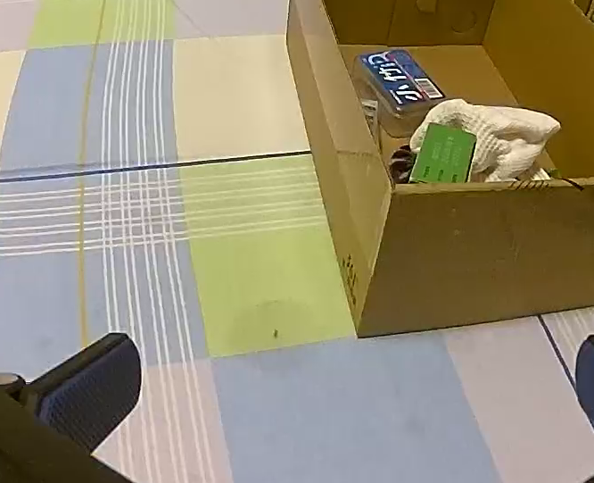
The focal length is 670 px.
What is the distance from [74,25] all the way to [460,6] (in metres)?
0.391

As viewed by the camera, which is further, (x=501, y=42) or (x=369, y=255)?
(x=501, y=42)

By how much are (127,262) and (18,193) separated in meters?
0.111

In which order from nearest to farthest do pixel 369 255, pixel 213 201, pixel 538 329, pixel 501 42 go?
pixel 369 255
pixel 538 329
pixel 213 201
pixel 501 42

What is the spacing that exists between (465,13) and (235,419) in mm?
461

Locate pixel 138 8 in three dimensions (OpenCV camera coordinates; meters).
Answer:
(-0.170, -0.240, 0.656)

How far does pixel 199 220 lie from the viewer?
1.566 ft

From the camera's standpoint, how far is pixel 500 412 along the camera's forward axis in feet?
1.276

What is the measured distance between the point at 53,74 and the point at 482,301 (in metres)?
0.422

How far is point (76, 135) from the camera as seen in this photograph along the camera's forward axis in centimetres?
52.2

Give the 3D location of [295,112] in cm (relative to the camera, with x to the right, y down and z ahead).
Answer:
(-0.2, -11.0, 56.5)

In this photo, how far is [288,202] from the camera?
49.8cm

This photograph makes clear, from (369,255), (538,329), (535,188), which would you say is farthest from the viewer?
(538,329)

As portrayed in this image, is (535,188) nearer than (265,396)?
Yes

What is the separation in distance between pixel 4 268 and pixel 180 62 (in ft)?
0.873

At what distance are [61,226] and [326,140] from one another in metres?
0.200

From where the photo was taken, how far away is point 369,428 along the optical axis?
377 mm

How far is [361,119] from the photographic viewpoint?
36.6 cm

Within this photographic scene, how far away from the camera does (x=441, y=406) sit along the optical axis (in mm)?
390

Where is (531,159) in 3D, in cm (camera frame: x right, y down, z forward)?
(16.8, -5.8, 45.6)

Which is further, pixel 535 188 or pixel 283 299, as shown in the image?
pixel 283 299

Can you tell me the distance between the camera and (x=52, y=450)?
0.259 ft

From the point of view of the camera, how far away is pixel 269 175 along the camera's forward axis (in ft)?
1.685
